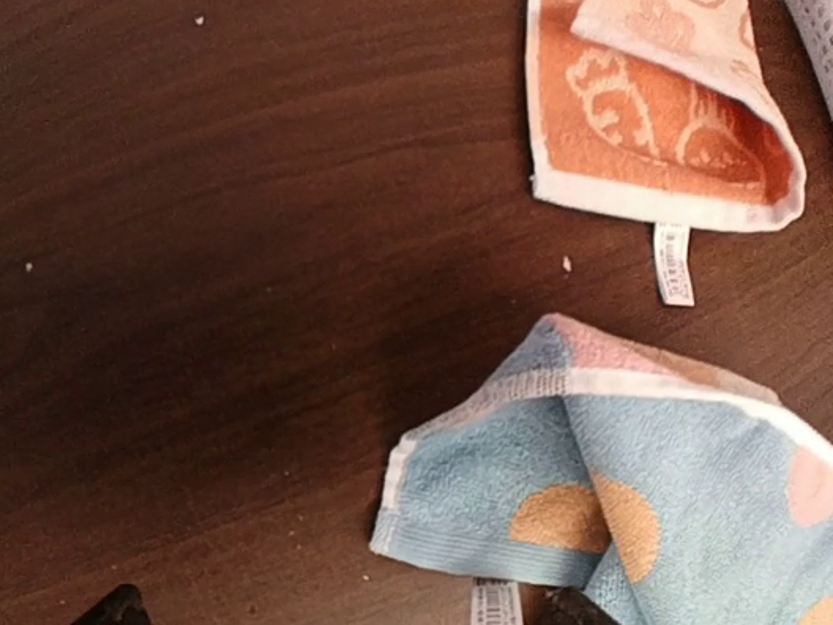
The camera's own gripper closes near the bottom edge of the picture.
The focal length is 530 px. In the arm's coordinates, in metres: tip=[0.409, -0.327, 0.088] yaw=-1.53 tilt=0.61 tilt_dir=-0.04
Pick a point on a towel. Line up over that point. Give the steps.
Towel: at (623, 472)
Spot straight below the gripper: (335, 549)
Gap right in the picture ~ 0.074 m
Gap up in the picture ~ 0.025 m
Picture right, in the arm's axes = (cos(yaw), sin(yaw)) = (cos(-1.53), sin(-1.53)) = (0.041, -0.999)
Picture up, in the arm's axes = (-sin(yaw), cos(yaw)) = (0.999, 0.041)
Move = gap right * picture right + gap up * picture up = 0.074 * (0.041, -0.999) + 0.025 * (0.999, 0.041) = (0.028, -0.073) m
New position = tip + move = (0.409, -0.327) + (0.028, -0.073) = (0.437, -0.400) m
Distance to move = sqrt(0.028**2 + (-0.073)**2) = 0.078 m
Lined up already (within 0.02 m)? 0.078 >= 0.02, so no
